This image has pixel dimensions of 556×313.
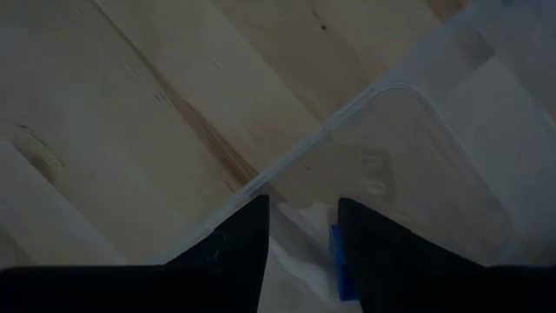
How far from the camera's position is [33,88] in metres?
0.155

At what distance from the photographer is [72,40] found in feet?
0.496

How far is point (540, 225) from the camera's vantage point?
0.510 feet

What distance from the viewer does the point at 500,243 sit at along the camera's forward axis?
15.8cm

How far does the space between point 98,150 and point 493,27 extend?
0.726 ft

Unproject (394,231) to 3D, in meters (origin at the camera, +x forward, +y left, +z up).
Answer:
(0.076, -0.031, -0.020)

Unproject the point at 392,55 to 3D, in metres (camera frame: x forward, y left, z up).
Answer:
(0.146, -0.058, 0.053)

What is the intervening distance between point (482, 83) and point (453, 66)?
0.018 metres

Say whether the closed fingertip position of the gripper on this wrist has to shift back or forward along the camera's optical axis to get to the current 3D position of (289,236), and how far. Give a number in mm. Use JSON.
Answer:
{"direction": "forward", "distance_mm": 52}

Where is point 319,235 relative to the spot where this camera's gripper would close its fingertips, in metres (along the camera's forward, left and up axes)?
(0.052, -0.011, -0.025)

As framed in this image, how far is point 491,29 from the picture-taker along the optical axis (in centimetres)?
14.3

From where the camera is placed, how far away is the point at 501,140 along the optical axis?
0.492ft

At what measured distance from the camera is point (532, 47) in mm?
143

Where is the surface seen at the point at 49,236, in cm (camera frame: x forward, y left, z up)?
(16.7, 13.8, -4.7)

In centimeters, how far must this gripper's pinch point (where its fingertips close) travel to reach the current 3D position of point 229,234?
4.4

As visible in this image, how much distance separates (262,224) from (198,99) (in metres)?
0.093

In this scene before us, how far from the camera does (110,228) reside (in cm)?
16.5

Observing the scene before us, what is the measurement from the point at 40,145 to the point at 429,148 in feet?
0.716

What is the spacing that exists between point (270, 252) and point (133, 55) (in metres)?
0.133

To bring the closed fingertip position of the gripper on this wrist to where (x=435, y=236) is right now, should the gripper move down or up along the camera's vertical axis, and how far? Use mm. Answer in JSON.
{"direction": "down", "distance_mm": 26}

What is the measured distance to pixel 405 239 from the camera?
0.233 feet

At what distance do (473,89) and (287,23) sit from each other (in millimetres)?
104
